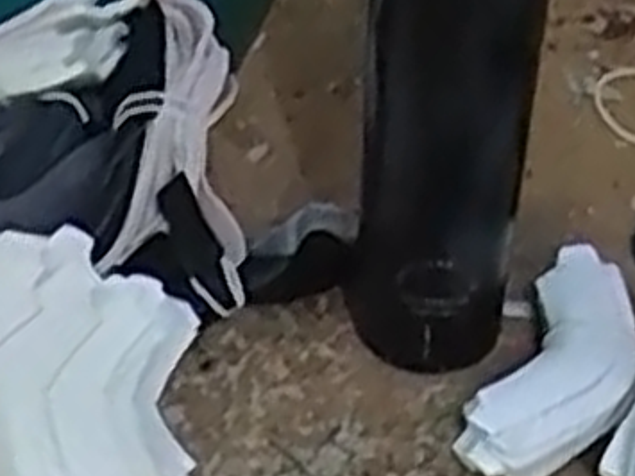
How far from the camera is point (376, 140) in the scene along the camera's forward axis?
517 mm

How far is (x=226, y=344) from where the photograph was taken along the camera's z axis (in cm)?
56.7

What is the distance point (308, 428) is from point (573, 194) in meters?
0.212

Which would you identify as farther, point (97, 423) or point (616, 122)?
point (616, 122)

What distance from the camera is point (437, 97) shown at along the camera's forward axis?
0.497m

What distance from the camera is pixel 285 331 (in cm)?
57.2

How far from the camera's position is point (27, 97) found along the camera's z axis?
58.9 cm

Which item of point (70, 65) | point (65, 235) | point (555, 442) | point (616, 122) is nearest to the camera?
point (555, 442)

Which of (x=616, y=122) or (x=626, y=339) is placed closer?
(x=626, y=339)

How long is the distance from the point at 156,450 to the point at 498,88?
7.45 inches

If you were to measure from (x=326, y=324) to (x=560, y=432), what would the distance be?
0.119 meters

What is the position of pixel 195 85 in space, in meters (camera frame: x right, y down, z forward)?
(-0.054, -0.068, 0.597)

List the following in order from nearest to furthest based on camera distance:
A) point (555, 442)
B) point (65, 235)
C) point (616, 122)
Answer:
point (555, 442) < point (65, 235) < point (616, 122)

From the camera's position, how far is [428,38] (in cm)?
47.6

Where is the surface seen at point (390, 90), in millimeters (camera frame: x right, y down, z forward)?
(27, -55, 497)

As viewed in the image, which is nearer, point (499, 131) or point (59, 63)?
point (499, 131)

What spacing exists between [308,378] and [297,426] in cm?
2.7

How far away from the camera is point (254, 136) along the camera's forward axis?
680 millimetres

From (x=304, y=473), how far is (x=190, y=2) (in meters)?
0.223

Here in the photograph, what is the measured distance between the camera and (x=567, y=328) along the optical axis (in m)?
0.540

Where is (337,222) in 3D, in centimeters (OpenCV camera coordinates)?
(0.8, -0.6, 56.4)

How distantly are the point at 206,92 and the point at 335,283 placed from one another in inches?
4.11

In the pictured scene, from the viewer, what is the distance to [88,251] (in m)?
0.549
